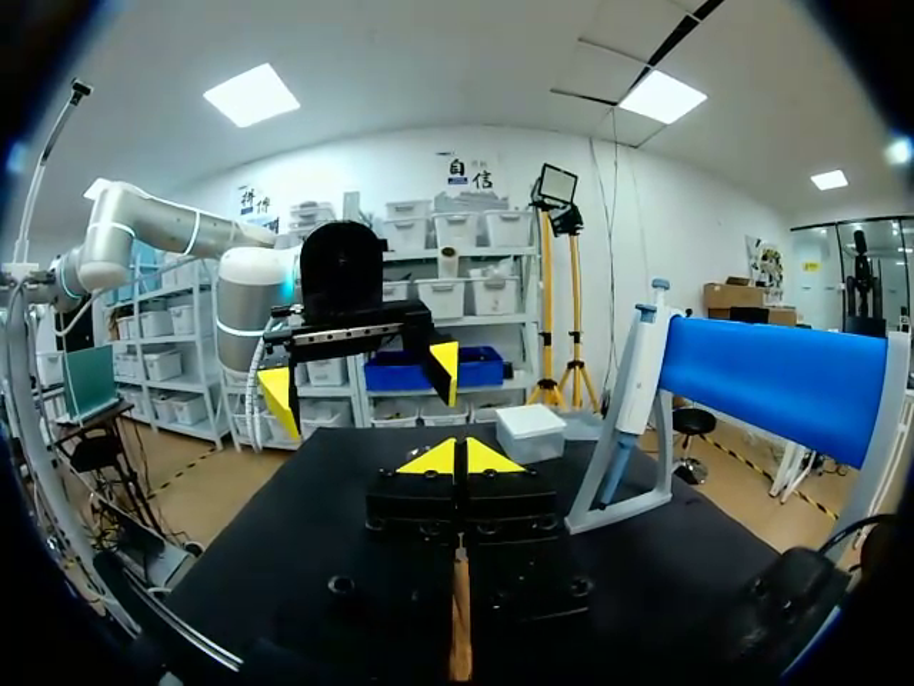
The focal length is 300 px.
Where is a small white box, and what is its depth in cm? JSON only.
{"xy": [496, 292], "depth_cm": 179.0}
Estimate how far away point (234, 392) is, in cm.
175.5
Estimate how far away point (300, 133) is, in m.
1.891
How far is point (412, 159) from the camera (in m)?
2.191
